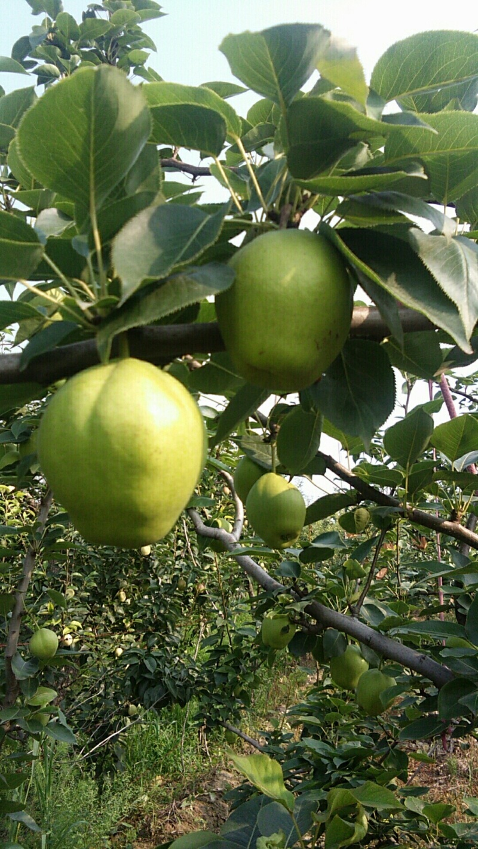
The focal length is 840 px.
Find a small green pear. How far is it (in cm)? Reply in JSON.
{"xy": [276, 510], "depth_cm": 83.8}
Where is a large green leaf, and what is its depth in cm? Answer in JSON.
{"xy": [86, 133], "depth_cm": 45.8}
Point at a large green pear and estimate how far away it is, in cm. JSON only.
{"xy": [122, 451], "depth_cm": 42.5}
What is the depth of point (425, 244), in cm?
47.4
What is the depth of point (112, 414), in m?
0.424
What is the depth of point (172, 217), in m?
0.451
